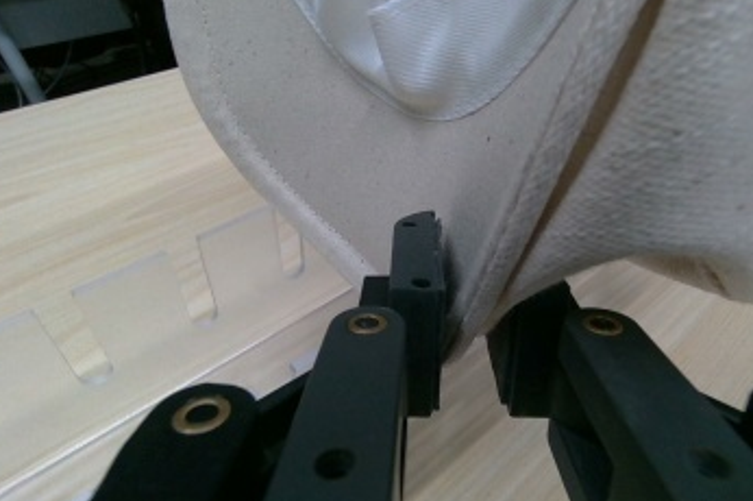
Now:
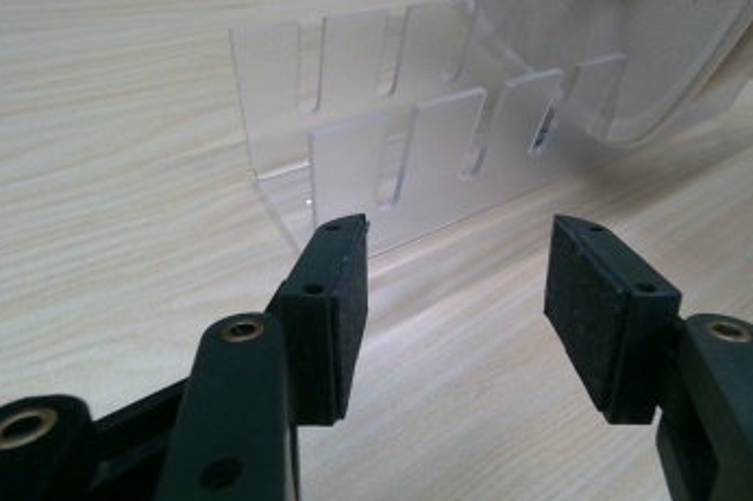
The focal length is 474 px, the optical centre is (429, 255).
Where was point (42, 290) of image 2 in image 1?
out of view
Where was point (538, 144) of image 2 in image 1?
hidden
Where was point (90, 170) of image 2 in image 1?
out of view
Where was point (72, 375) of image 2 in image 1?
out of view
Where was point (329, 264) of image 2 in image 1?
on the gripper
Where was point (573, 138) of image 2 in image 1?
hidden
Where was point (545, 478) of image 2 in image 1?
out of view
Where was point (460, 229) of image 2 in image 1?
out of view
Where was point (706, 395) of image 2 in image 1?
on the gripper
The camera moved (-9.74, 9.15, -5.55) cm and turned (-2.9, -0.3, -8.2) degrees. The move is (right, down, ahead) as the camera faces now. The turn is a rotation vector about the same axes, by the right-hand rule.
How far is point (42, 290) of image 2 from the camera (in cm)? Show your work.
In image 1: out of view, so can't triangulate
Depth ≈ 16.4 cm
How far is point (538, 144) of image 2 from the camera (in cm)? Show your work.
In image 1: hidden, so can't triangulate
Depth ≈ 20.8 cm
